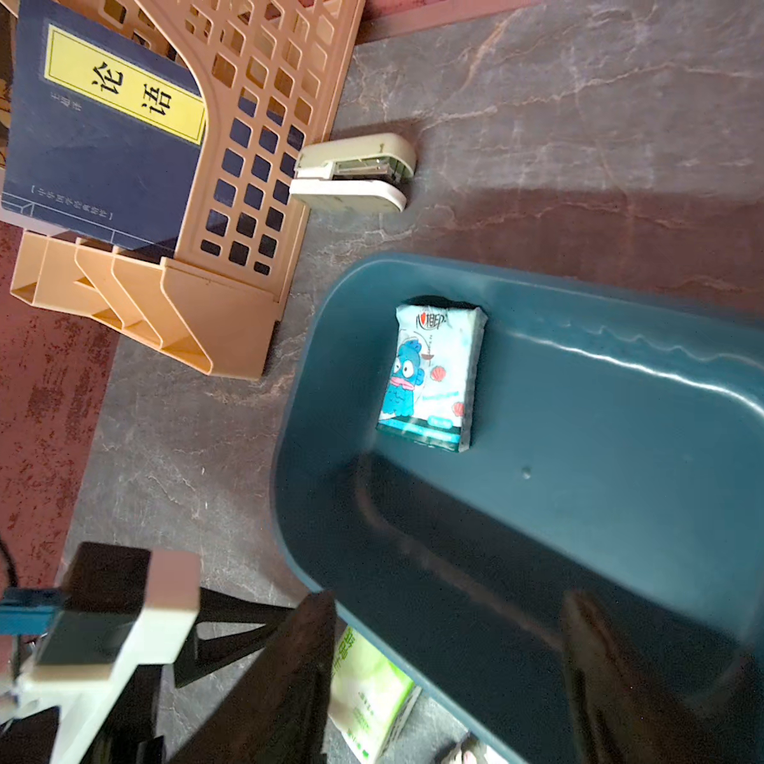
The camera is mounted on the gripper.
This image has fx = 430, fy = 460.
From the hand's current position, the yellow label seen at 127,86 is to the left.
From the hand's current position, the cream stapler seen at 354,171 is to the left.
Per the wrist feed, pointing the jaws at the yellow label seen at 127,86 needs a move up.
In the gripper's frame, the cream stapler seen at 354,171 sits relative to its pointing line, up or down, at 7.2cm up.
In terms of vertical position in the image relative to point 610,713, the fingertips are further up.
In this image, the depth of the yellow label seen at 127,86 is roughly 29.8cm.
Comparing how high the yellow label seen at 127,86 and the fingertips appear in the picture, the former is higher.
